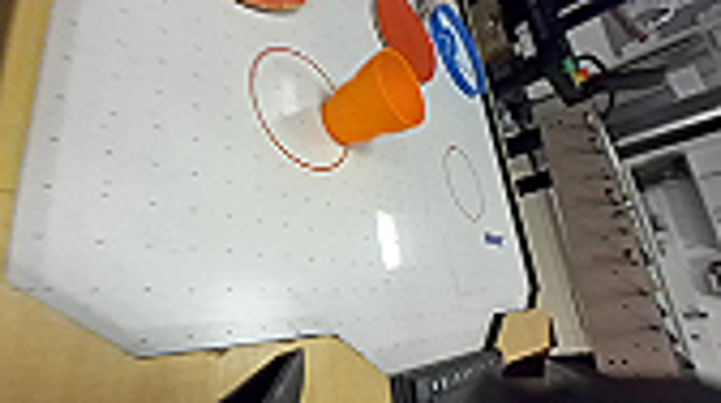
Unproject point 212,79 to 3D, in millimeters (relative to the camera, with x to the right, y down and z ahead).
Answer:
(-113, -94, 297)

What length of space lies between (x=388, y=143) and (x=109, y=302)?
340 mm

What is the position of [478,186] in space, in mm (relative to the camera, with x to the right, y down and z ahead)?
(205, -27, 676)

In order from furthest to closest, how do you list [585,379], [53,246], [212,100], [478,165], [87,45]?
[478,165] > [212,100] > [87,45] > [53,246] > [585,379]

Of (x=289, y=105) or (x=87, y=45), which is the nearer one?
(x=87, y=45)

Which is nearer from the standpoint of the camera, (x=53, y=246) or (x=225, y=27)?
(x=53, y=246)

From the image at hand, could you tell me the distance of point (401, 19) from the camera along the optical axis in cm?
59.7

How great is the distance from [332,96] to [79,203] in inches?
9.38

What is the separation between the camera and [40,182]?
19.4 cm

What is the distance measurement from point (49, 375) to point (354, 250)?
23.9 centimetres

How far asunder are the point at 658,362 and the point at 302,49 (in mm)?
1949

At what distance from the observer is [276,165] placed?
0.32 metres

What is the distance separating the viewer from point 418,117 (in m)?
0.39

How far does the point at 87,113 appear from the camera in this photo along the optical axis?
22.2 cm

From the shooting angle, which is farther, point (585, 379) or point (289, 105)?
point (289, 105)

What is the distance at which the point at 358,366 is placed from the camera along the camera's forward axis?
298mm

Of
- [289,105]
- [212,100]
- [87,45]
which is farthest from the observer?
[289,105]

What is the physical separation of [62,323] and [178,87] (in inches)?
6.62

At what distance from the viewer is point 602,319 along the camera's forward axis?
1.75m

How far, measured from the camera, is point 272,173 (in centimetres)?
31.5

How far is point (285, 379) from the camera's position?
0.10 m

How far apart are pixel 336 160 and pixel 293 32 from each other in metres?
0.14

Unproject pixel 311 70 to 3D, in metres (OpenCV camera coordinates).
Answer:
(-0.050, -0.134, 0.395)
